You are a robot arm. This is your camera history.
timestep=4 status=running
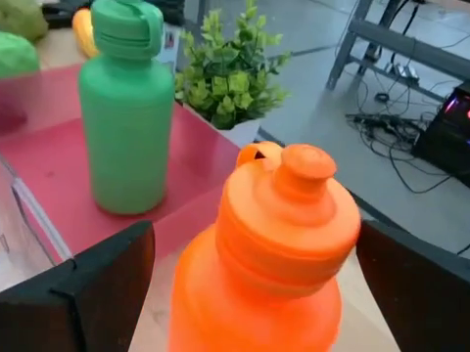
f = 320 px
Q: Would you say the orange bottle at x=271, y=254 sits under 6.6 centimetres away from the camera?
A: No
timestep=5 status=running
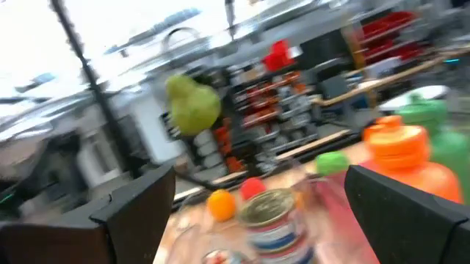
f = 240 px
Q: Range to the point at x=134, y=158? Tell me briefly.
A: It's roughly 75.4 centimetres from the lens.
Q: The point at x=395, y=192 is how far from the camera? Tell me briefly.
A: About 7.6 centimetres.
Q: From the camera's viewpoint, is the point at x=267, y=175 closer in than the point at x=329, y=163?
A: No
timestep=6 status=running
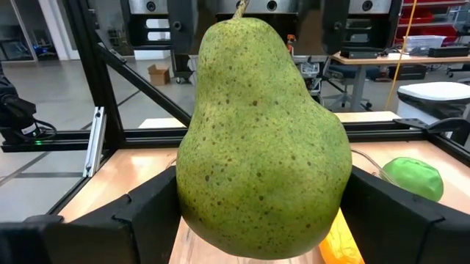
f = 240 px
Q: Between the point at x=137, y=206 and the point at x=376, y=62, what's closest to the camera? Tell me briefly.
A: The point at x=137, y=206 is nearer the lens.
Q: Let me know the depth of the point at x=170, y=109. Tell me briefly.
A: Maybe 51.1 centimetres.
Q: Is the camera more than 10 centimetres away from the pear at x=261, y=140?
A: No
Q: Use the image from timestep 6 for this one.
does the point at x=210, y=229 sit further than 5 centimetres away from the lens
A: Yes
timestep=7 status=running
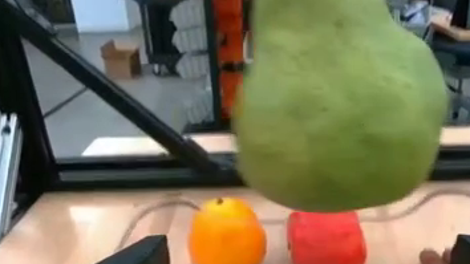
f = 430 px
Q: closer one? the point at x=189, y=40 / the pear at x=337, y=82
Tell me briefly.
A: The pear at x=337, y=82.
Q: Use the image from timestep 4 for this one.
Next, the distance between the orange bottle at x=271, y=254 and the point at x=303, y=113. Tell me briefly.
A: That's roughly 228.7 centimetres.
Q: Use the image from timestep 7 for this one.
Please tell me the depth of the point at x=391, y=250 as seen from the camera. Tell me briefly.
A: 40.3 centimetres from the camera.
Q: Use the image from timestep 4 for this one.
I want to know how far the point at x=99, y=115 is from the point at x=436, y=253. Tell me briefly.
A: Around 21.9 centimetres, point to point.
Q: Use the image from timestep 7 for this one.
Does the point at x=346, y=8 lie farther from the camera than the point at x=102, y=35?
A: No
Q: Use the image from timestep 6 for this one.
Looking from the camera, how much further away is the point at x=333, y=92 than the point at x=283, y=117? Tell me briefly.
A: 305.4 centimetres behind.
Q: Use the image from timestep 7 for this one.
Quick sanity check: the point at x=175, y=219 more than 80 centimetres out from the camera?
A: No
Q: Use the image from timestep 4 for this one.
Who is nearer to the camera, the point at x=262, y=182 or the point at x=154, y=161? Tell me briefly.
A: It's the point at x=262, y=182.
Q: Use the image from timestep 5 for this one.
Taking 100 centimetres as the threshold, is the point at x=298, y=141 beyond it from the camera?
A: Yes
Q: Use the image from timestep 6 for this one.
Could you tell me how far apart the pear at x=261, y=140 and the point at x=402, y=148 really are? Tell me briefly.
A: Roughly 55.2 centimetres.
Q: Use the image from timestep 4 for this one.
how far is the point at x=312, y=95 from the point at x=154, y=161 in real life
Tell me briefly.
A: Looks like 241.2 centimetres.
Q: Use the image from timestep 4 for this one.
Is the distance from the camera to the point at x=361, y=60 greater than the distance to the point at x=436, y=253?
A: Yes
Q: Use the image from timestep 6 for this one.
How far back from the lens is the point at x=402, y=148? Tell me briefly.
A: 50.5 centimetres or so.
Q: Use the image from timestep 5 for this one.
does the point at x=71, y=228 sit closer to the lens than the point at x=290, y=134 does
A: Yes
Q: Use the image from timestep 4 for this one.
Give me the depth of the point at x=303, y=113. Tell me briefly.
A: It's 227.5 centimetres away.
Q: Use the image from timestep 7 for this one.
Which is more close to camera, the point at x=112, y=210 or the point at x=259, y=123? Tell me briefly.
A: The point at x=259, y=123.
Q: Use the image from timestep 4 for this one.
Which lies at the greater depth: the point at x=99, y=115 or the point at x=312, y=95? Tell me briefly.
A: Farther: the point at x=312, y=95
